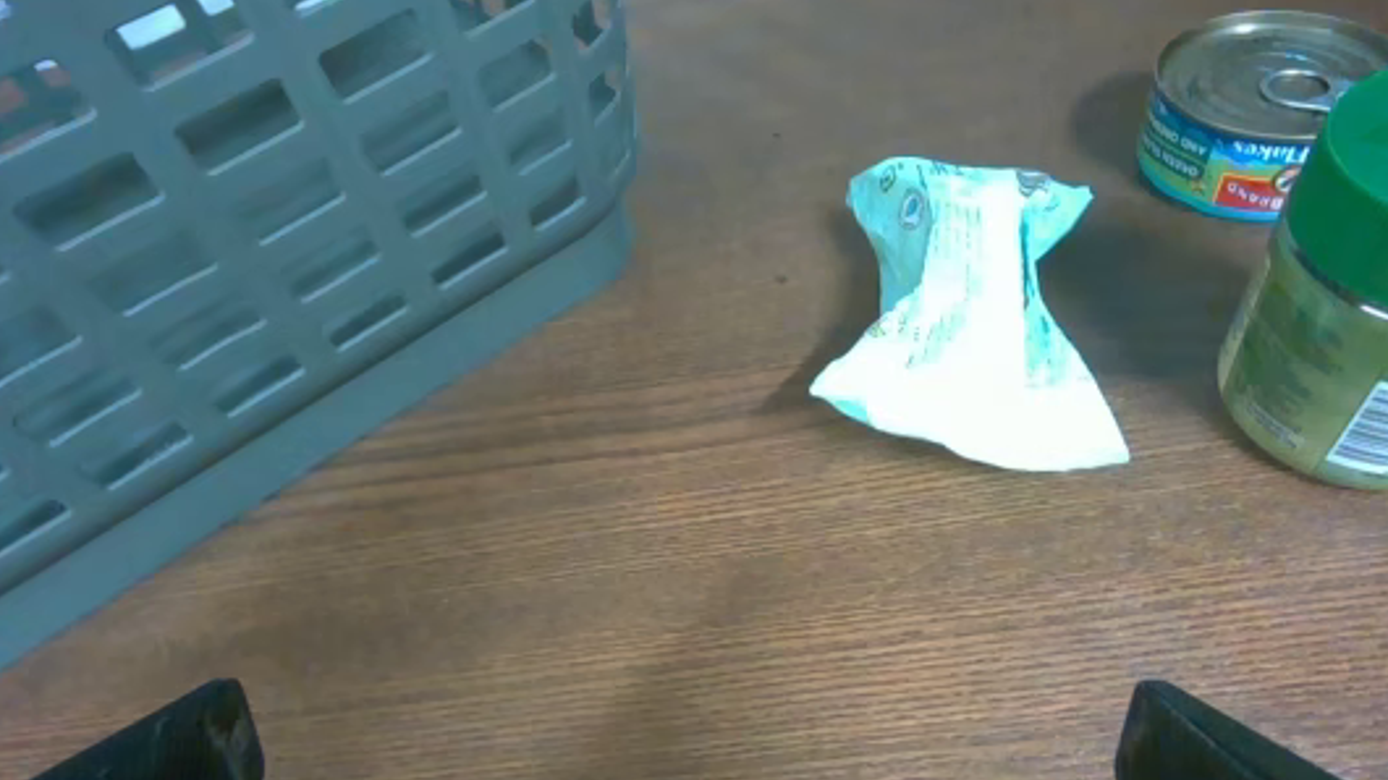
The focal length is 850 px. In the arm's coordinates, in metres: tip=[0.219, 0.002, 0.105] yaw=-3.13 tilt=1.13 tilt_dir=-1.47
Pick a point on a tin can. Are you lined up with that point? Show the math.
Tin can: at (1255, 74)
Where the gripper would land if lowered vertically: below the picture
Error right in the picture ≈ 0.177 m
Error up in the picture ≈ 0.236 m
Picture right, in the arm's axes = (cos(yaw), sin(yaw)) = (cos(-3.13), sin(-3.13)) = (-1.000, -0.012)
Picture up, in the arm's axes = (-sin(yaw), cos(yaw)) = (0.012, -1.000)
Move = error right · picture right + error up · picture up = 0.177 · (-1.000, -0.012) + 0.236 · (0.012, -1.000) = (-0.174, -0.238) m
New position = tip + move = (0.219, 0.002) + (-0.174, -0.238) = (0.045, -0.236) m
Distance to move = √((-0.174)² + (-0.238)²) = 0.295 m
Lined up (within 0.02 m)? 0.295 ≥ 0.02, so no
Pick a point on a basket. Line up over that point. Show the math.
Basket: at (247, 166)
Where the gripper would land if lowered vertically: below the picture
Error right in the picture ≈ -0.110 m
Error up in the picture ≈ 0.142 m
Picture right, in the arm's axes = (cos(yaw), sin(yaw)) = (cos(-3.13), sin(-3.13)) = (-1.000, -0.012)
Picture up, in the arm's axes = (-sin(yaw), cos(yaw)) = (0.012, -1.000)
Move = error right · picture right + error up · picture up = -0.110 · (-1.000, -0.012) + 0.142 · (0.012, -1.000) = (0.112, -0.141) m
New position = tip + move = (0.219, 0.002) + (0.112, -0.141) = (0.331, -0.139) m
Distance to move = √(0.112² + (-0.141)²) = 0.180 m
Lined up before moving (within 0.02 m)? 0.180 ≥ 0.02, so no
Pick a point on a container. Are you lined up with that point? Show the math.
Container: at (1376, 367)
Where the gripper would land if lowered vertically: below the picture
Error right in the picture ≈ 0.143 m
Error up in the picture ≈ 0.095 m
Picture right, in the arm's axes = (cos(yaw), sin(yaw)) = (cos(-3.13), sin(-3.13)) = (-1.000, -0.012)
Picture up, in the arm's axes = (-sin(yaw), cos(yaw)) = (0.012, -1.000)
Move = error right · picture right + error up · picture up = 0.143 · (-1.000, -0.012) + 0.095 · (0.012, -1.000) = (-0.142, -0.097) m
New position = tip + move = (0.219, 0.002) + (-0.142, -0.097) = (0.077, -0.095) m
Distance to move = √((-0.142)² + (-0.097)²) = 0.172 m
Lined up (within 0.02 m)? 0.172 ≥ 0.02, so no
